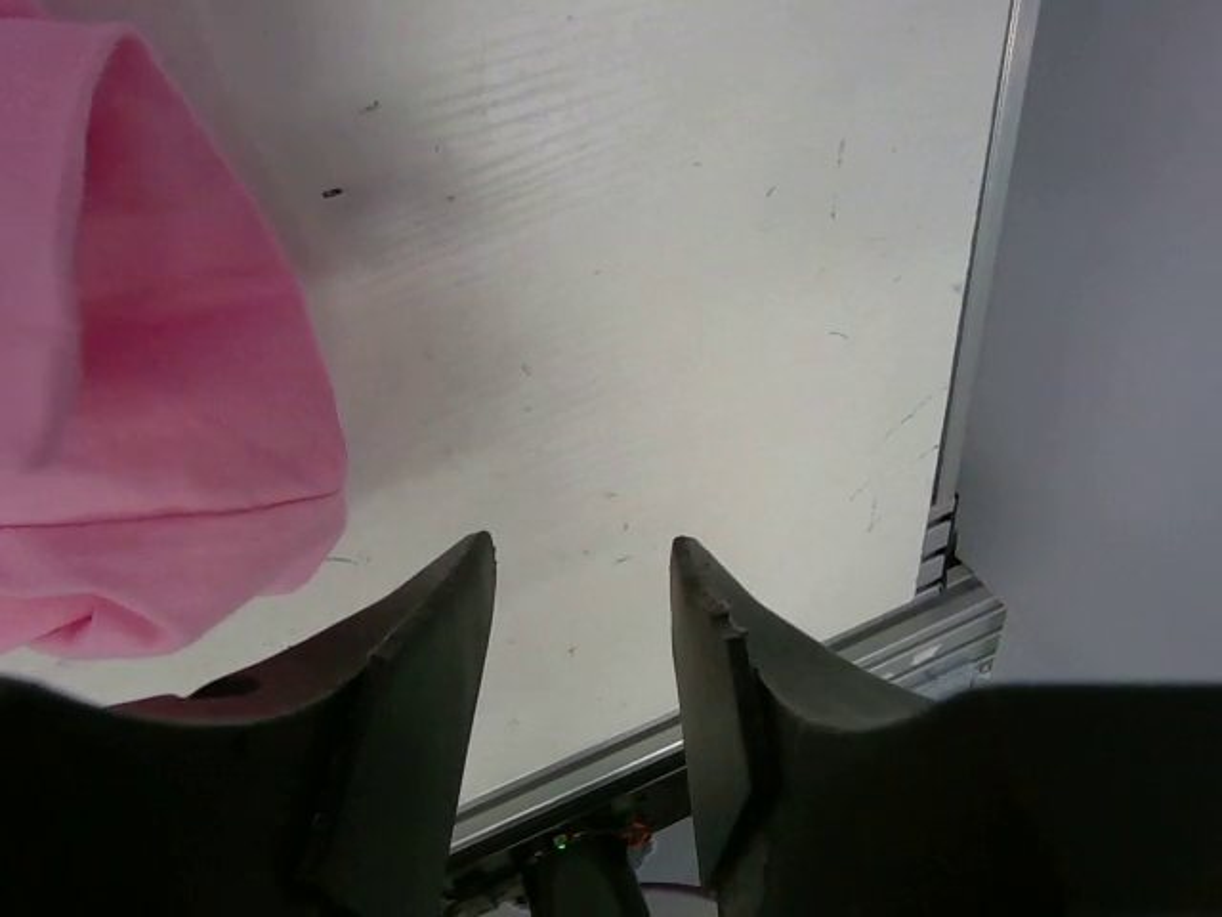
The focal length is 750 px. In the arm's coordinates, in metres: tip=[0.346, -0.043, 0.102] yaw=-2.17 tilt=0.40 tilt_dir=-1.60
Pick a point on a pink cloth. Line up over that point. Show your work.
Pink cloth: pixel (146, 381)
Going straight down, the gripper lands at: (485, 340)
Offset right in the image ≈ -0.074 m
Offset up in the image ≈ 0.029 m, ignoring height (the point only appears below the landing spot because of the viewpoint)
Image right, in the arm's axes = (cos(yaw), sin(yaw)) = (cos(-2.17), sin(-2.17)) = (-0.564, -0.826)
Image up, in the arm's axes = (-sin(yaw), cos(yaw)) = (0.826, -0.564)
Move = offset right × image right + offset up × image up = -0.074 × (-0.564, -0.826) + 0.029 × (0.826, -0.564) = (0.066, 0.045) m
Goal = tip + move = (0.346, -0.043) + (0.066, 0.045) = (0.412, 0.002) m
Length of the move = √(0.066² + 0.045²) = 0.080 m
Lined up before moving (within 0.02 m)? 0.080 ≥ 0.02, so no
